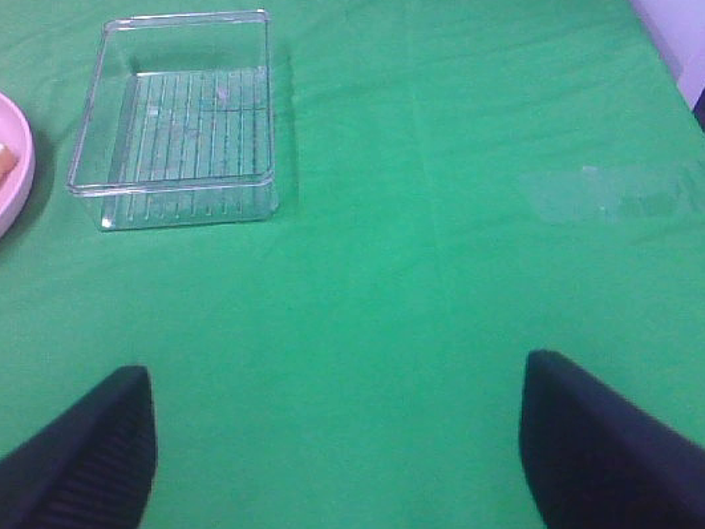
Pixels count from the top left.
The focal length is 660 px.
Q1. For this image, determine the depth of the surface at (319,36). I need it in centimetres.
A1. About 59.5 cm from the camera.

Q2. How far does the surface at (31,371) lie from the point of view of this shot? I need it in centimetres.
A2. 39.3 cm or so.

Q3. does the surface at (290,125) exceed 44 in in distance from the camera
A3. No

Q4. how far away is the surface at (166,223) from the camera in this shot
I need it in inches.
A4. I'd say 18.2 in.

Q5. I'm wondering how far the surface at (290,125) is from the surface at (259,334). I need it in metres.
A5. Looks like 0.192 m.

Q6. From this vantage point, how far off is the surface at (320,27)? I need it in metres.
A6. About 0.603 m from the camera.

